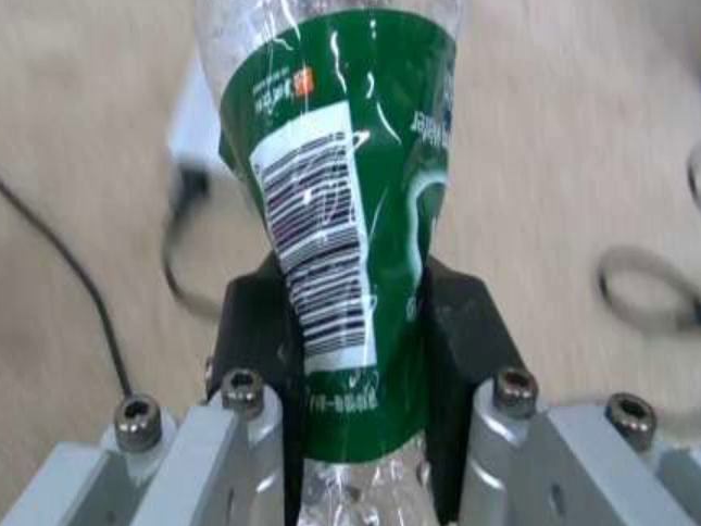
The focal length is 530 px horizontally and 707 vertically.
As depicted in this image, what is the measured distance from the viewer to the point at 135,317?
1.595ft

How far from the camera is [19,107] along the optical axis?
58.8 cm

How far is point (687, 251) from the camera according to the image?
0.674 m

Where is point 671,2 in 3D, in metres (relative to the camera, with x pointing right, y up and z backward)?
(0.544, 0.333, -0.960)

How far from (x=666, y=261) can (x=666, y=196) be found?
0.093 meters

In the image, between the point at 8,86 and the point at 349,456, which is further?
the point at 8,86

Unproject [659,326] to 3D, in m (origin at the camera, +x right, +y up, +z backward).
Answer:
(0.335, -0.053, -0.608)

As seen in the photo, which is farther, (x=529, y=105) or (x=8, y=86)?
(x=529, y=105)

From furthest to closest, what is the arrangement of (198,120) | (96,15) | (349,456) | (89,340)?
(96,15) > (198,120) > (89,340) > (349,456)

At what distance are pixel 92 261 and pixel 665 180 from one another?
0.711m

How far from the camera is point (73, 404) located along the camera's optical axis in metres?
0.436

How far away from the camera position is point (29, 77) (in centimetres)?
61.4

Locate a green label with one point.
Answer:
(338,200)

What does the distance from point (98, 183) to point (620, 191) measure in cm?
63.4

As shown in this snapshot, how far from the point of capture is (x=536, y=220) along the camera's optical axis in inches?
25.70

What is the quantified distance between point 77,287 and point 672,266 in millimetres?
663

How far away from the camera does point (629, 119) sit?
2.580 ft

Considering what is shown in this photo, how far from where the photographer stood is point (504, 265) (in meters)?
0.606
